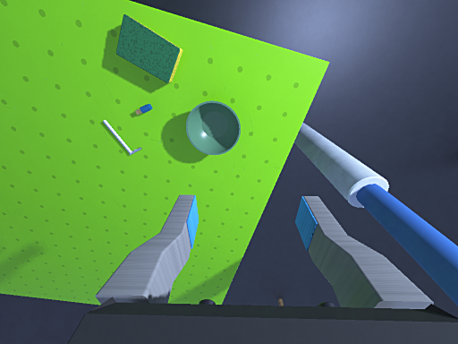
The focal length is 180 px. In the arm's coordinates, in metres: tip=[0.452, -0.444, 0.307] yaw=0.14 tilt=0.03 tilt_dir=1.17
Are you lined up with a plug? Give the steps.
Plug: at (144, 108)
Where the gripper would land: (236, 120)
Error right in the picture ≈ -0.170 m
Error up in the picture ≈ 0.019 m
Picture right, in the arm's axes = (cos(yaw), sin(yaw)) = (cos(0.14), sin(0.14)) = (0.990, 0.140)
Picture up, in the arm's axes = (-sin(yaw), cos(yaw)) = (-0.140, 0.990)
Move = error right * picture right + error up * picture up = -0.170 * (0.990, 0.140) + 0.019 * (-0.140, 0.990) = (-0.171, -0.005) m
New position = tip + move = (0.452, -0.444) + (-0.171, -0.005) = (0.281, -0.449) m
Length of the move = sqrt((-0.171)^2 + (-0.005)^2) = 0.171 m
Lined up (within 0.02 m)? 0.171 >= 0.02, so no
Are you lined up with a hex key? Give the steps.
Hex key: at (121, 141)
Where the gripper would land: (236, 120)
Error right in the picture ≈ -0.237 m
Error up in the picture ≈ -0.046 m
Picture right, in the arm's axes = (cos(yaw), sin(yaw)) = (cos(0.14), sin(0.14)) = (0.990, 0.140)
Picture up, in the arm's axes = (-sin(yaw), cos(yaw)) = (-0.140, 0.990)
Move = error right * picture right + error up * picture up = -0.237 * (0.990, 0.140) + (-0.046) * (-0.140, 0.990) = (-0.228, -0.079) m
New position = tip + move = (0.452, -0.444) + (-0.228, -0.079) = (0.224, -0.523) m
Length of the move = sqrt((-0.228)^2 + (-0.079)^2) = 0.241 m
Lined up (within 0.02 m)? 0.241 >= 0.02, so no
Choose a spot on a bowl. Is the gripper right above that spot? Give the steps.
Bowl: at (213, 127)
Where the gripper would land: (236, 120)
Error right in the picture ≈ -0.045 m
Error up in the picture ≈ -0.019 m
Picture right, in the arm's axes = (cos(yaw), sin(yaw)) = (cos(0.14), sin(0.14)) = (0.990, 0.140)
Picture up, in the arm's axes = (-sin(yaw), cos(yaw)) = (-0.140, 0.990)
Move = error right * picture right + error up * picture up = -0.045 * (0.990, 0.140) + (-0.019) * (-0.140, 0.990) = (-0.042, -0.025) m
New position = tip + move = (0.452, -0.444) + (-0.042, -0.025) = (0.410, -0.469) m
Length of the move = sqrt((-0.042)^2 + (-0.025)^2) = 0.049 m
Lined up (within 0.02 m)? 0.049 >= 0.02, so no
